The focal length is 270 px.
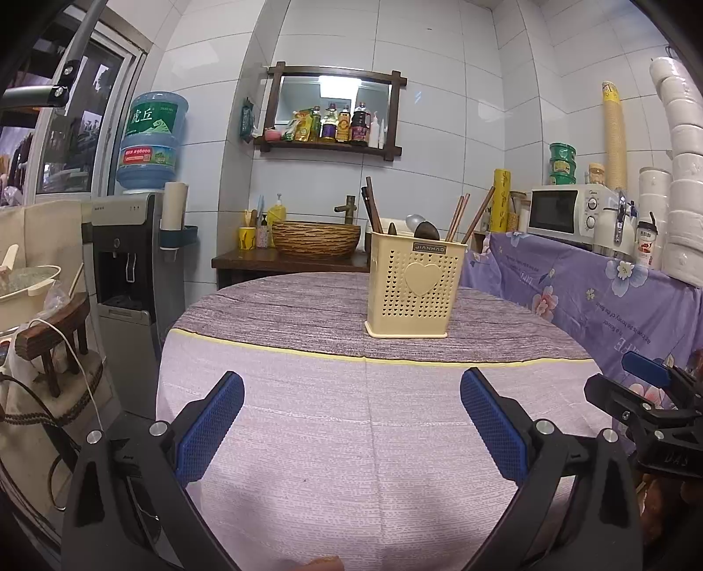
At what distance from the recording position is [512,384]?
0.29m

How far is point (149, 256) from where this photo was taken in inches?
28.86

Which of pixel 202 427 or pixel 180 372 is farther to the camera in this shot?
pixel 180 372

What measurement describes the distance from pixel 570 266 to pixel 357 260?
0.86m

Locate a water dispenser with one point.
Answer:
[132,246]

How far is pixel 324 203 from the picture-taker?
4.543 ft

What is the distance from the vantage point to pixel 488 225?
1.41 m

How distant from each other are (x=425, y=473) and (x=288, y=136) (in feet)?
4.71

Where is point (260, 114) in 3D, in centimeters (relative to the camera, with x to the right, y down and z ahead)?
(-51.2, -100.6, 119.5)

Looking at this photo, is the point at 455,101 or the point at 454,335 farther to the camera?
the point at 455,101

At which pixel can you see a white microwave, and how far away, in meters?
(567, 211), 0.819 meters

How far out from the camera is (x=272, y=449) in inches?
7.18

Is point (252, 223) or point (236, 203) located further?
point (252, 223)

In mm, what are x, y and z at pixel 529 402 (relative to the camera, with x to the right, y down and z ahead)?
(210, 128, 250)

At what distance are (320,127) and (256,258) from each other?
780 millimetres

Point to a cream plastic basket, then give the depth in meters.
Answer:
[413,290], 0.396 meters

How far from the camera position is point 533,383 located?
0.29 m

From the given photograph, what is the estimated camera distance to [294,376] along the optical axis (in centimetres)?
29.1

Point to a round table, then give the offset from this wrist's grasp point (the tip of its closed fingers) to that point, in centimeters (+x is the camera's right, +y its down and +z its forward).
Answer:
[352,439], offset (0.0, 8.8, 7.5)

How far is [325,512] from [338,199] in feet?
4.64

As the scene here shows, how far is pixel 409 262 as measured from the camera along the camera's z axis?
381 millimetres
